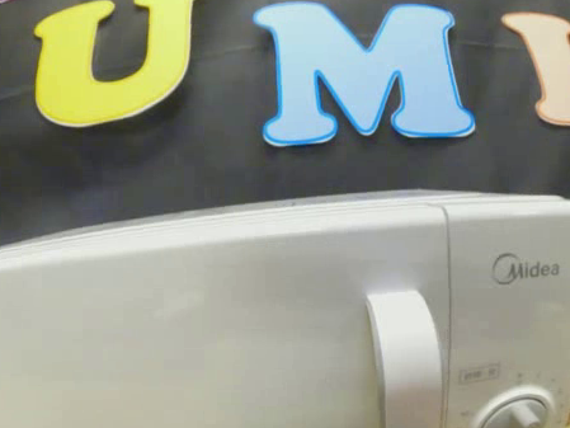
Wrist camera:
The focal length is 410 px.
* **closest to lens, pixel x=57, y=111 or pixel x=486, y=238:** pixel x=486, y=238
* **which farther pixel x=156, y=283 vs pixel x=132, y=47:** pixel x=132, y=47
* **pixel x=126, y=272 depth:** 0.155 m
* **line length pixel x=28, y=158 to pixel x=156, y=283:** 0.615 m
